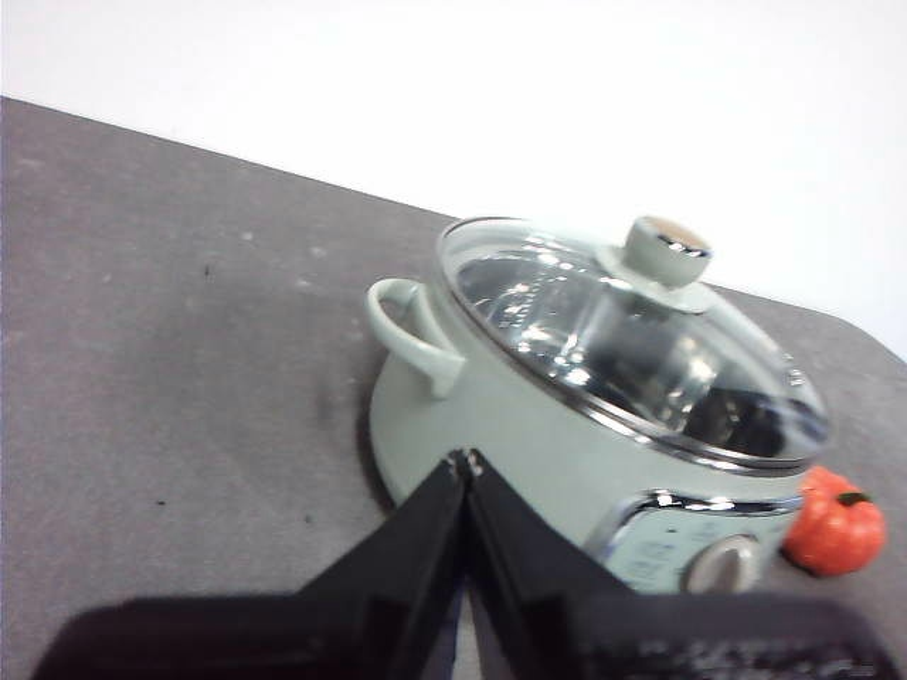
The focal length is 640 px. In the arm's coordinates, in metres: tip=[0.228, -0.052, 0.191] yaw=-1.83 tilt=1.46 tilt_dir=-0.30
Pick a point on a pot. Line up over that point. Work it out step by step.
Pot: pixel (523, 439)
Going straight down, the gripper lands: below the picture
Gap right in the picture ≈ 0.055 m
Gap up in the picture ≈ 0.129 m
Picture right, in the arm's axes = (cos(yaw), sin(yaw)) = (cos(-1.83), sin(-1.83)) = (-0.256, -0.967)
Picture up, in the arm's axes = (-sin(yaw), cos(yaw)) = (0.967, -0.256)
Move = gap right * picture right + gap up * picture up = 0.055 * (-0.256, -0.967) + 0.129 * (0.967, -0.256) = (0.111, -0.086) m
New position = tip + move = (0.228, -0.052) + (0.111, -0.086) = (0.339, -0.138) m
Distance to move = sqrt(0.111^2 + (-0.086)^2) = 0.140 m
Lined up before the move (within 0.02 m)? 0.140 >= 0.02, so no
